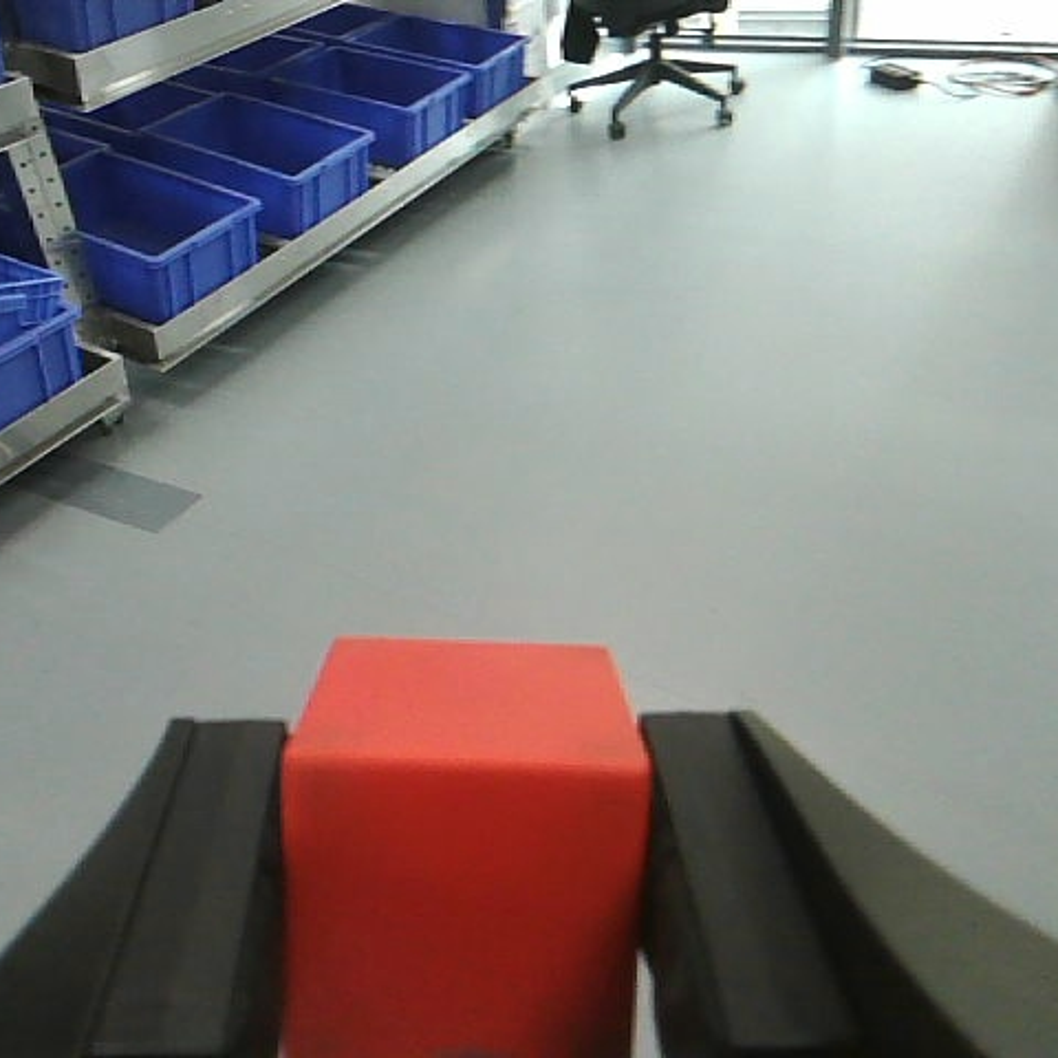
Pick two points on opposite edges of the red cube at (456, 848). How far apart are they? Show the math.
True span ≈ 3.3 cm
Endpoints: (285, 848), (644, 848)
Span in pixels = 644 − 285 = 359 px
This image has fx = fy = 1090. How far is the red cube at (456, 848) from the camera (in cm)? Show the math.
Depth = focal length × true span ÷ span in pixels = 1090 × 3.3 ÷ 359 = 10.0 cm
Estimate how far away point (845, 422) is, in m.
2.034
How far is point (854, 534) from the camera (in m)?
1.770
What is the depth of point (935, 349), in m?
2.215
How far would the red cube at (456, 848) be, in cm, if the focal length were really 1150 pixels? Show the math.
Depth = focal length × true span ÷ span in pixels = 1150 × 3.3 ÷ 359 = 10.6 cm
